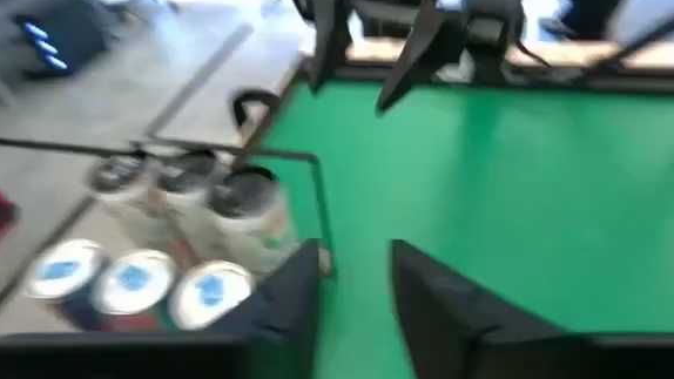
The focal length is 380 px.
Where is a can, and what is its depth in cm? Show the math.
Location: (62, 275)
Opposite edges: (63, 317), (67, 241)
Apparent size = sqrt((67 - 63)^2 + (317 - 241)^2) = 76 px
True size: about 5.9 cm
Distance from the camera = focal length * true size / apparent size = 380 * 5.9 / 76 = 29.5 cm
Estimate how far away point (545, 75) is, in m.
0.666
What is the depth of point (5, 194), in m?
1.910
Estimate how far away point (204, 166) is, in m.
0.311
